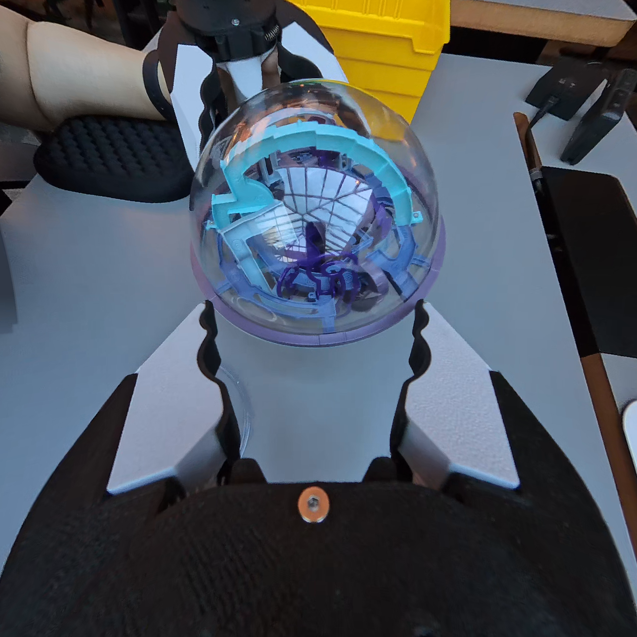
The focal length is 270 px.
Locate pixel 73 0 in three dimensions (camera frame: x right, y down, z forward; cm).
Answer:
(-176.5, -229.3, 192.5)

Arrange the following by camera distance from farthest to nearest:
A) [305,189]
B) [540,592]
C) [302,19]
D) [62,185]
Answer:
[62,185], [302,19], [305,189], [540,592]

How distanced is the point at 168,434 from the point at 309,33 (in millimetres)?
280

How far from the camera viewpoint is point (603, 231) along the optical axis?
0.303 meters

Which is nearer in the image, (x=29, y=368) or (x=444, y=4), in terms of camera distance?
(x=29, y=368)

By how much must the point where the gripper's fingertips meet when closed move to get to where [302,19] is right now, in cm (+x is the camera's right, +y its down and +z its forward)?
(-1.0, -21.4, 5.0)

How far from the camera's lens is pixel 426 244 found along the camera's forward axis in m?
0.134

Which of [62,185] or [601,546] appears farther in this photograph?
[62,185]

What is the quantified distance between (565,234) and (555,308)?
0.346 feet

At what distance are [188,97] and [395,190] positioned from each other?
163 mm

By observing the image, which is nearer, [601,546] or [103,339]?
[601,546]

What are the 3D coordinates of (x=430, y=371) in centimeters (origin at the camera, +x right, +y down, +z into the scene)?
(3.6, 1.7, 8.5)

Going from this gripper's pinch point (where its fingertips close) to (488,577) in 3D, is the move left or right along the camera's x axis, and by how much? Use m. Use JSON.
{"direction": "right", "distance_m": 0.028}

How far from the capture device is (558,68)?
0.401 metres

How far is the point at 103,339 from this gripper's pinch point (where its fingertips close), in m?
0.199

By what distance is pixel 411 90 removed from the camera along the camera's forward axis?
0.304 metres

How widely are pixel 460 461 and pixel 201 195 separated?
0.150m

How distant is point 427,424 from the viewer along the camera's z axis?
0.226 ft

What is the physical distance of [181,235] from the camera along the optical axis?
0.277m

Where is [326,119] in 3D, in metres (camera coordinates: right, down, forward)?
(0.004, -0.092, 0.123)

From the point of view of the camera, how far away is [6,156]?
423mm

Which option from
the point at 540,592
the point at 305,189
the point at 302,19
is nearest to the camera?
the point at 540,592

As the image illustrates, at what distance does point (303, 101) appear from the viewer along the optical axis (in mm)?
129

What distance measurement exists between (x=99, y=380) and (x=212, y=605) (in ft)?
0.776

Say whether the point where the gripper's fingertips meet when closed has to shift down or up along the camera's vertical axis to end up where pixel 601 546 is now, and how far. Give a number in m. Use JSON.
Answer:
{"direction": "down", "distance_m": 0.054}

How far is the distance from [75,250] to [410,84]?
15.55 inches

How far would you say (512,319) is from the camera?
252mm
